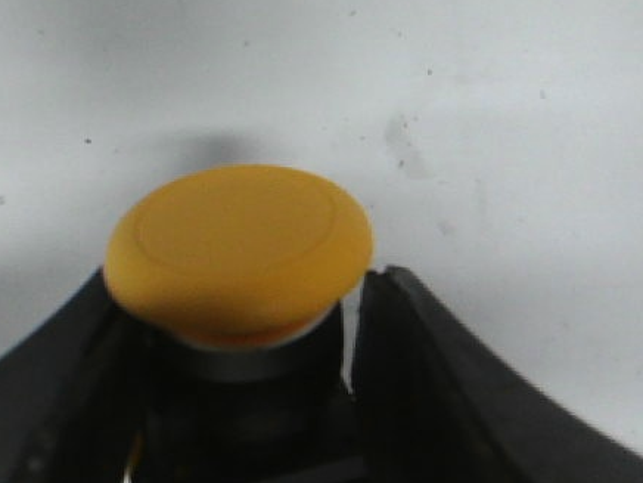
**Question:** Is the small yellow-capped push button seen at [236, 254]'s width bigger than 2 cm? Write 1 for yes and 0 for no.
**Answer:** 1

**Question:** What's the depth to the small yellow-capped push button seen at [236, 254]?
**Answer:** 9.9 cm.

